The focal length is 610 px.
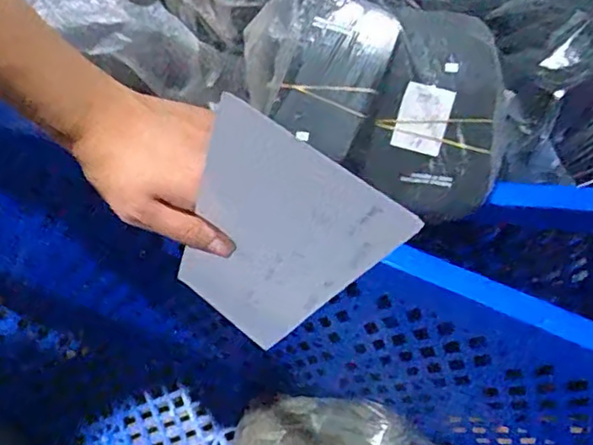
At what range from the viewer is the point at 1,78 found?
12.51 inches

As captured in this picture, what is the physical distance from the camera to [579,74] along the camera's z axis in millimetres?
417

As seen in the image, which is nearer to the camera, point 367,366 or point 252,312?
point 252,312

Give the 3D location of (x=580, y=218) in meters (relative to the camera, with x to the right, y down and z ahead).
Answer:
(0.206, -0.003, 0.446)

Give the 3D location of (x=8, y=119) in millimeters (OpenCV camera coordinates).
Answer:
(-208, -74, 429)

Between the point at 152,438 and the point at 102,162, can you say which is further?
the point at 152,438

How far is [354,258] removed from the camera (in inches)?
11.85

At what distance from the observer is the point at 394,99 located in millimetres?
354

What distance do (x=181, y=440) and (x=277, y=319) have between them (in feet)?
1.27

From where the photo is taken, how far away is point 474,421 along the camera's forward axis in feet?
1.75

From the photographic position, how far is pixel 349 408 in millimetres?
596

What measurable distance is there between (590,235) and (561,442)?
16.7cm

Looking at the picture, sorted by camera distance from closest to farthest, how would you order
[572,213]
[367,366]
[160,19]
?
[160,19]
[572,213]
[367,366]

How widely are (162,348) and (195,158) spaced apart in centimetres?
45.7

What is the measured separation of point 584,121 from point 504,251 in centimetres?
12.9

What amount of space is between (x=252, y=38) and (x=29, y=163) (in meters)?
0.23

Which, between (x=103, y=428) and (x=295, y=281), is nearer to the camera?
(x=295, y=281)

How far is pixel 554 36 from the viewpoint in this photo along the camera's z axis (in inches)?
17.37

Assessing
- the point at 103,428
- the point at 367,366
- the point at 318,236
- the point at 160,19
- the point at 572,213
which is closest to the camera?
the point at 318,236

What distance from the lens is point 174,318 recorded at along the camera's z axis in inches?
24.26

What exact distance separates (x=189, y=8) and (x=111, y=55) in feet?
0.20

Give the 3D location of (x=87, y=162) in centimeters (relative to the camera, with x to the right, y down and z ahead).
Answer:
(-12.6, -3.6, 36.0)

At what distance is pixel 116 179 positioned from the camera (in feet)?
1.17
